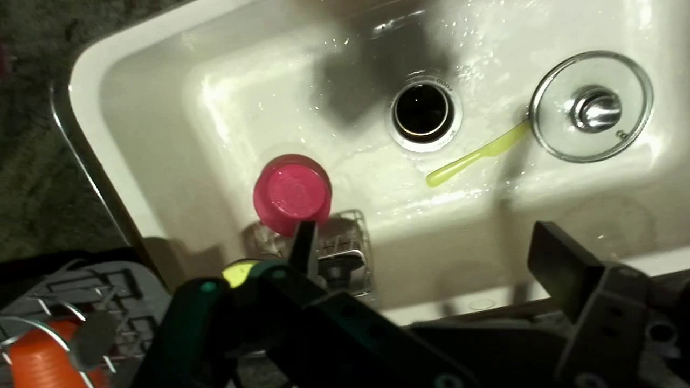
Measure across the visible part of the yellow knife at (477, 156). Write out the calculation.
Physical size ≈ 16.9 cm
Opposite edges: (427, 185), (530, 127)
Size in pixels = √((530 - 427)² + (185 - 127)²) = 118 px
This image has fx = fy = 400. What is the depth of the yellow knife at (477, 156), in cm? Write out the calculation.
Depth = focal length · physical size / size in pixels = 400 · 16.9 / 118 = 57.3 cm
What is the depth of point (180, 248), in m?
0.49
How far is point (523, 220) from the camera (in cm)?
57.2
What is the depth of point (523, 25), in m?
0.53
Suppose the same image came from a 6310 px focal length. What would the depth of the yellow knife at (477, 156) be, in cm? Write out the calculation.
Depth = focal length · physical size / size in pixels = 6310 · 16.9 / 118 = 903.7 cm
